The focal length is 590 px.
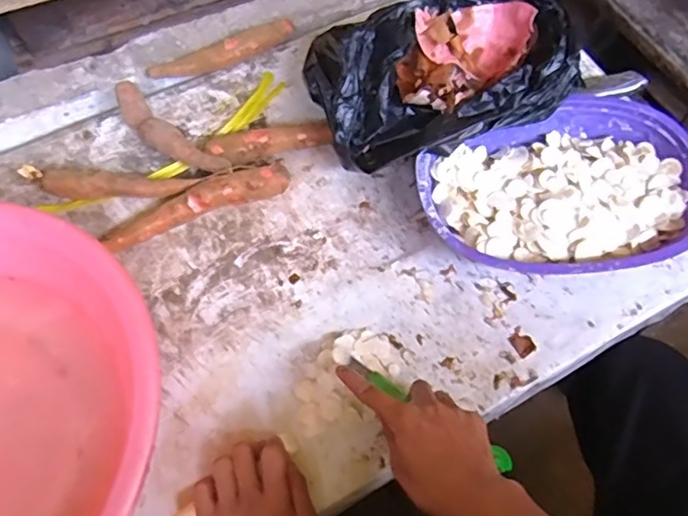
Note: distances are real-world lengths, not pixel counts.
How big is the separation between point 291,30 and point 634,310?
21.70 inches

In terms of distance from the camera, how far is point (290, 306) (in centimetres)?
62.2

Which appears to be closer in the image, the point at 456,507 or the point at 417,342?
the point at 456,507

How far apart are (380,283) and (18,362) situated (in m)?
0.373

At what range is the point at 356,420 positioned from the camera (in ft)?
1.837

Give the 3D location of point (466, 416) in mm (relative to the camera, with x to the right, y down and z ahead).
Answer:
(102, 132, 487)

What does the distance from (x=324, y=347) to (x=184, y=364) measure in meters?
0.142

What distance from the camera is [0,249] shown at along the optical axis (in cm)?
58.3

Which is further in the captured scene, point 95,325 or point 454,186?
point 454,186

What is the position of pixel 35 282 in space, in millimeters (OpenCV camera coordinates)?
(-305, 24, 585)

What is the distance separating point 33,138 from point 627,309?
74.5 cm

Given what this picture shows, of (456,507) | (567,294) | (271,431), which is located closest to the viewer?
(456,507)

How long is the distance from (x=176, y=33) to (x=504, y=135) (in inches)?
18.39

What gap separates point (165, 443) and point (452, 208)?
1.223ft

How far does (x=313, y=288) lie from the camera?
0.632 meters

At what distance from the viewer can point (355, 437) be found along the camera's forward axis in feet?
1.845

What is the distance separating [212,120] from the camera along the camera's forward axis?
2.452 feet

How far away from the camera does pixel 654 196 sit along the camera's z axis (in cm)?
61.7

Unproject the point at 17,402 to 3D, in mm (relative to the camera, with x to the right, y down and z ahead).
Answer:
(-316, 140, 577)

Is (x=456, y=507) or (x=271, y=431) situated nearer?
(x=456, y=507)

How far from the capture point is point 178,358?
0.600m

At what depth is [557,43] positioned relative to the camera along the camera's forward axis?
62.0cm

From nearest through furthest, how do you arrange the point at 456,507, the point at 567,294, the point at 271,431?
the point at 456,507 → the point at 271,431 → the point at 567,294
